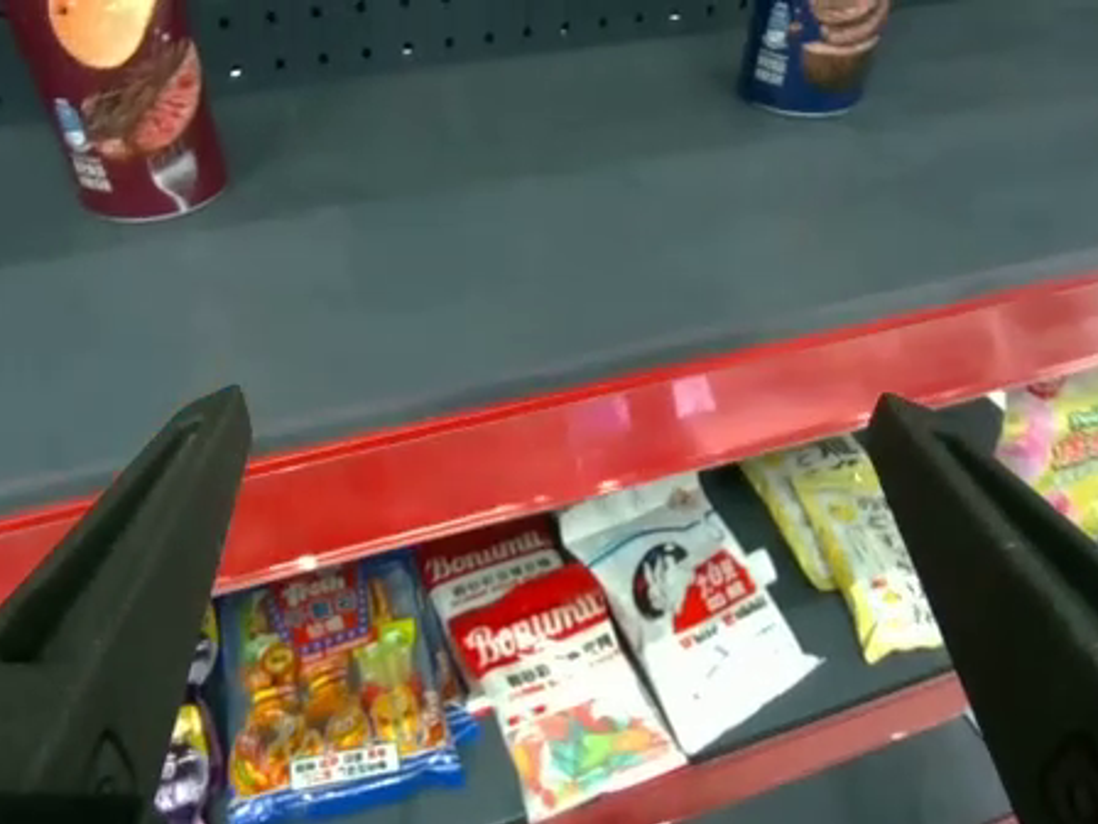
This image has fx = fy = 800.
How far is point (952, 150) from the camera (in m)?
0.384
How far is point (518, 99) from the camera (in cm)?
44.0
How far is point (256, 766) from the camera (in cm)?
56.1
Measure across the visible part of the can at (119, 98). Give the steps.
Actual size ≈ 6.4 cm
Endpoints: (55, 119), (200, 73)
Apparent size = √((200 − 55)² + (119 − 73)²) = 152 px
